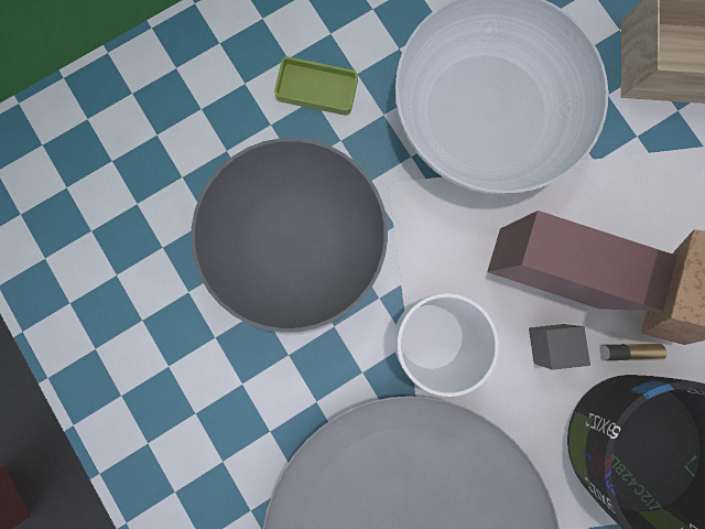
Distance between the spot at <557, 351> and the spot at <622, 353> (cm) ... 6.9
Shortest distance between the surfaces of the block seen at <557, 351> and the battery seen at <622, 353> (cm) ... 2.9
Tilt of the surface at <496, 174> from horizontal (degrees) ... 34
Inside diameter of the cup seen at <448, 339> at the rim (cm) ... 7.0
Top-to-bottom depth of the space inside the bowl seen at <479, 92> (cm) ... 3.9
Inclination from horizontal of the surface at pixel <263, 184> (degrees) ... 50
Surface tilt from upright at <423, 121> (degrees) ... 58
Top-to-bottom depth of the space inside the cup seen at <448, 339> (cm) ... 6.4
